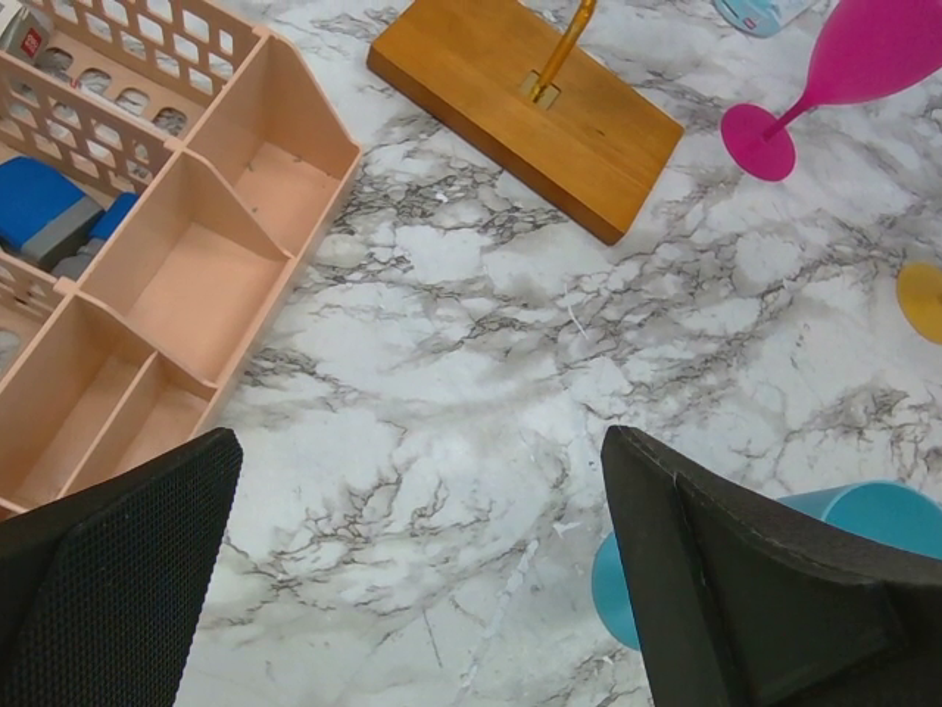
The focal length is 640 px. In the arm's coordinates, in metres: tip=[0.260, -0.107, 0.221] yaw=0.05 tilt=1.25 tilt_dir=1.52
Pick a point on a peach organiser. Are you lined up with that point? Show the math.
Peach organiser: pixel (139, 335)
Going straight down, the gripper lands at: (322, 533)
Error right in the image ≈ -0.090 m
Error up in the image ≈ 0.072 m
Image right, in the arm's axes = (cos(yaw), sin(yaw)) = (cos(0.05), sin(0.05)) = (0.999, 0.050)
Image up, in the arm's axes = (-sin(yaw), cos(yaw)) = (-0.050, 0.999)
Move = error right · image right + error up · image up = -0.090 · (0.999, 0.050) + 0.072 · (-0.050, 0.999) = (-0.094, 0.067) m
Goal = tip + move = (0.260, -0.107) + (-0.094, 0.067) = (0.166, -0.040) m
Distance to move = √((-0.094)² + 0.067²) = 0.115 m
Lined up (within 0.02 m)? 0.115 ≥ 0.02, so no
